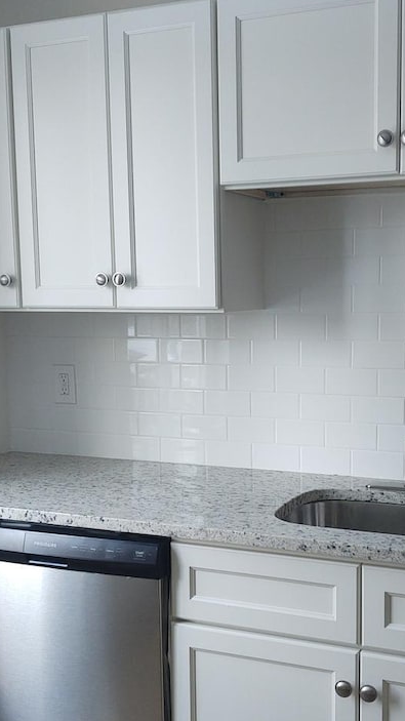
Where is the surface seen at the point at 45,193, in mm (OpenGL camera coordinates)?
(-443, 471, -2620)

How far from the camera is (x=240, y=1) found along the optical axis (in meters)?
2.31

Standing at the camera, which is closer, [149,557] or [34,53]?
[149,557]

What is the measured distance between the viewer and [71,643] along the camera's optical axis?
87.2 inches

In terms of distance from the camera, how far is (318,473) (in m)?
2.62

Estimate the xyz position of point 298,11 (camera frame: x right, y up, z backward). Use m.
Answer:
(0.24, 0.85, -2.24)

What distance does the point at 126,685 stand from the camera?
7.09ft

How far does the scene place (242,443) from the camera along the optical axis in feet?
8.97

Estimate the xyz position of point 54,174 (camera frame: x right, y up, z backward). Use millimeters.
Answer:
(-413, 519, -2599)

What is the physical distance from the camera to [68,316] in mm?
3003

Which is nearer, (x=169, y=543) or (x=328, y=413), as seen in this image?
(x=169, y=543)

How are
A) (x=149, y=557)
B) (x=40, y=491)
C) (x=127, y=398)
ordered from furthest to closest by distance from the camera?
1. (x=127, y=398)
2. (x=40, y=491)
3. (x=149, y=557)

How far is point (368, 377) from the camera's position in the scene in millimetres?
2546

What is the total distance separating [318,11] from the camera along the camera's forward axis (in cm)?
222

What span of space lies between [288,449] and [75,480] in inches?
24.8

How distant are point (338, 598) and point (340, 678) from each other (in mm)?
183

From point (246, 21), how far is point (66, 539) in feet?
4.47

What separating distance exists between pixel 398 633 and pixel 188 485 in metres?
0.80

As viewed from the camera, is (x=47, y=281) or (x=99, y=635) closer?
(x=99, y=635)

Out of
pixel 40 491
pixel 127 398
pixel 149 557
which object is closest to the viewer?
pixel 149 557

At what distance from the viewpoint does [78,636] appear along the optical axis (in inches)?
86.8

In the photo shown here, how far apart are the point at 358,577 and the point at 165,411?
108cm

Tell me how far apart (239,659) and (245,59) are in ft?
4.83
